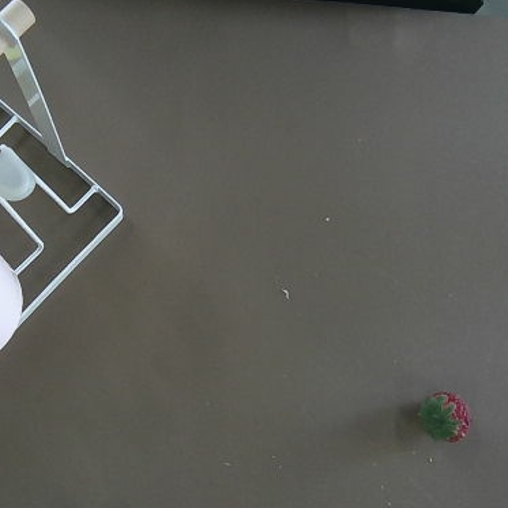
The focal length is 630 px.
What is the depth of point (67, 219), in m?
0.471
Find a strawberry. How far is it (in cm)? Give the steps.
Position in the image: (444, 416)
Edges: (440, 438), (449, 393)
Apparent size = √((449 - 440)² + (438 - 393)²) = 46 px
Actual size ≈ 3.2 cm
Depth = focal length × actual size / apparent size = 630 × 3.2 / 46 = 43.8 cm
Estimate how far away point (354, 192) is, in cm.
48.8
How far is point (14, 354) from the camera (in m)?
0.446
